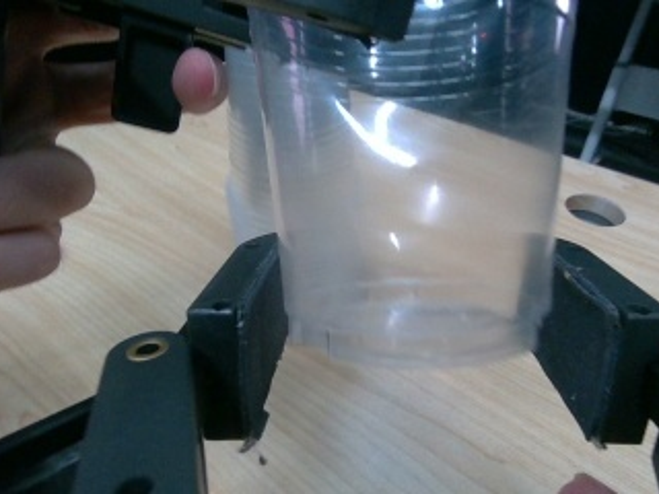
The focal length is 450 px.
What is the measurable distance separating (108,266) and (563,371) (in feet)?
1.031

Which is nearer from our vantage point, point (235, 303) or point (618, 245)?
point (235, 303)

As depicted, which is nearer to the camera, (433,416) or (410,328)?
(410,328)

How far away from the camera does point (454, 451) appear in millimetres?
216

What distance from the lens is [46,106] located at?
15.5 cm

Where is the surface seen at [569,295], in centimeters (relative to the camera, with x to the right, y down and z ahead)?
(4.5, 0.9, 8.0)

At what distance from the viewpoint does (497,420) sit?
0.749ft

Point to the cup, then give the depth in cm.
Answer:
(410,206), 7.8 cm

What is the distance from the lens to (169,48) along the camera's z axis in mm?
142

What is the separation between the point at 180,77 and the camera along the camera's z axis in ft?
0.474

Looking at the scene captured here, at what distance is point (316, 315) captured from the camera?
87 millimetres

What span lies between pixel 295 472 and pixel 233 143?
15.6 cm

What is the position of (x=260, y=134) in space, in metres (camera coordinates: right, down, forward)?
(-0.029, -0.048, 0.195)

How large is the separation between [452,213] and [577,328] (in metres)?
0.031

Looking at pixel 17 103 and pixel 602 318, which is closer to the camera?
pixel 602 318

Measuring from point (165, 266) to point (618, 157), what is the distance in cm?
182.9

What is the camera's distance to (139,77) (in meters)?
0.144

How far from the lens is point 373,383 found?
0.813ft
